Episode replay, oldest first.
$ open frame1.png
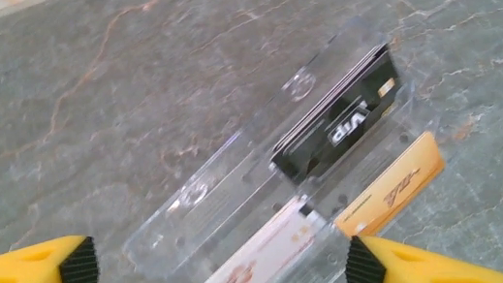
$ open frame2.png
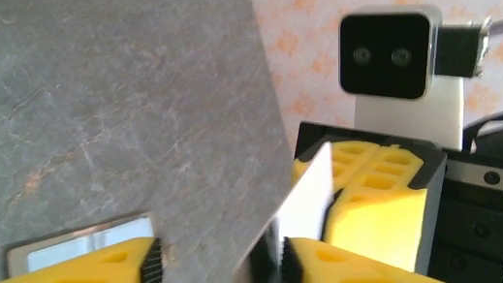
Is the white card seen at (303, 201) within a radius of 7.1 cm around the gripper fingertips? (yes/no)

yes

